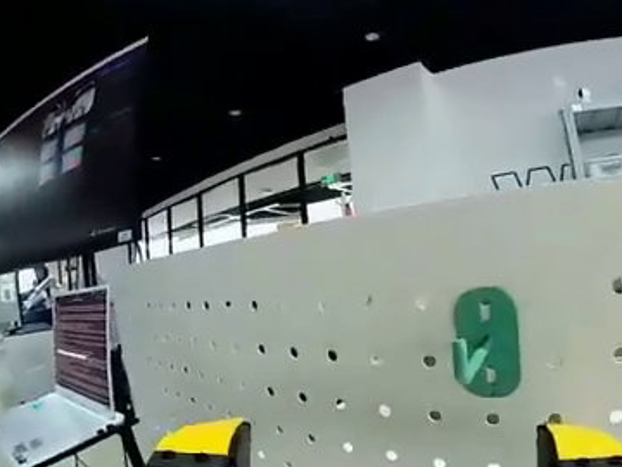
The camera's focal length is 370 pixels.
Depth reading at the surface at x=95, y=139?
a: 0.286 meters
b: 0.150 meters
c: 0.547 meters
c
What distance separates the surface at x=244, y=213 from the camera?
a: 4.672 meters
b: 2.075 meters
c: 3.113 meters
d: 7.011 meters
a
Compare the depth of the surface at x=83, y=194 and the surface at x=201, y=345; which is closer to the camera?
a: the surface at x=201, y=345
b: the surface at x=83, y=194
a
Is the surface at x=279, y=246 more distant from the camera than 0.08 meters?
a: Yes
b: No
a
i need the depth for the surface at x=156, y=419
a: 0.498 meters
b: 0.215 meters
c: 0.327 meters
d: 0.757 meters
c
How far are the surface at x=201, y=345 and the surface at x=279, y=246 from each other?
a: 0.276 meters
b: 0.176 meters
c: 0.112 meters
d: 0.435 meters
c
